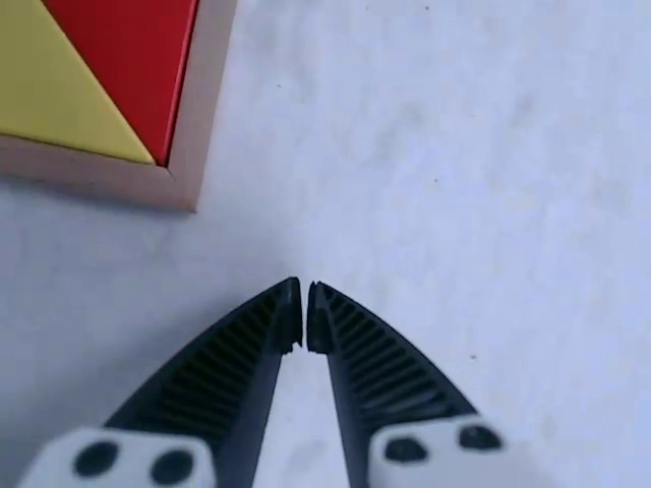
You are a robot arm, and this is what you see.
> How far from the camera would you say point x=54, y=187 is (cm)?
13.8
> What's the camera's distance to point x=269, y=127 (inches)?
5.9
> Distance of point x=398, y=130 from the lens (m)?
0.158
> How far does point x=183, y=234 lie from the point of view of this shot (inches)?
5.7
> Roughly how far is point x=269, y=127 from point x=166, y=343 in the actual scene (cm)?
7.6
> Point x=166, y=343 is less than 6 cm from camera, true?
no
